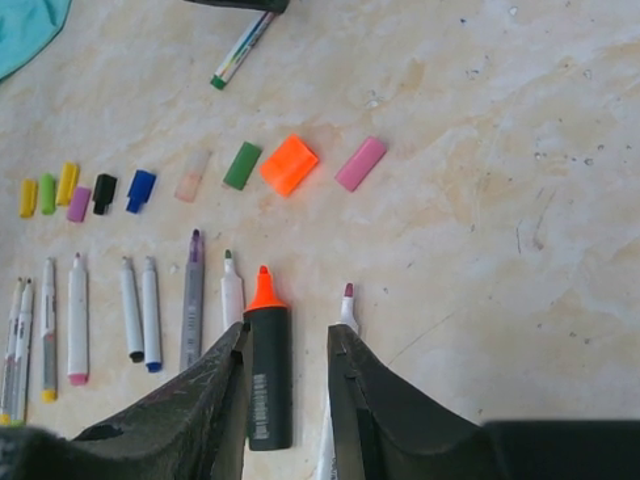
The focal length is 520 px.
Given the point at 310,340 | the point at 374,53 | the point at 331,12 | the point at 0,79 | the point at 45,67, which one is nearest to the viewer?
the point at 310,340

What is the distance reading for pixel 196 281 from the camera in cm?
32.5

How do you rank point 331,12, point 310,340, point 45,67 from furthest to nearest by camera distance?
point 45,67
point 331,12
point 310,340

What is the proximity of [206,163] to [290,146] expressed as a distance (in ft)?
0.283

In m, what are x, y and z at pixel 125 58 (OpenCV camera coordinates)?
(-0.183, -0.171, 0.484)

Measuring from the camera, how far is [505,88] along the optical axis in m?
0.254

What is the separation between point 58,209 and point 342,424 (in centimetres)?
45.1

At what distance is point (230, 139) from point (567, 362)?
254 mm

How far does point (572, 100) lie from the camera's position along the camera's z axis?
234 mm

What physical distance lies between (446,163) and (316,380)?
0.128 metres

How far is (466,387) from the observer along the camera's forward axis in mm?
219

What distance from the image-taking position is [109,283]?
1.276 ft

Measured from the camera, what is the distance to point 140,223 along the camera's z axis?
38.9cm

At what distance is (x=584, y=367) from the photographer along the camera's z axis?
197 millimetres

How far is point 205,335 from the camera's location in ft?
1.034

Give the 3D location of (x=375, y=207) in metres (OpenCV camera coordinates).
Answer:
(0.029, -0.017, 0.274)

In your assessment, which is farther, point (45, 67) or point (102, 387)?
point (45, 67)

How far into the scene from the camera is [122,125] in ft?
1.477

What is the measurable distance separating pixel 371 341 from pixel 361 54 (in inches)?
6.84

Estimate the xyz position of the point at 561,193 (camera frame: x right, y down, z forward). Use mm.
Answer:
(103, -20, 223)

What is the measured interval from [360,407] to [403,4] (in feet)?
0.925

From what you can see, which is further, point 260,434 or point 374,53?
point 374,53
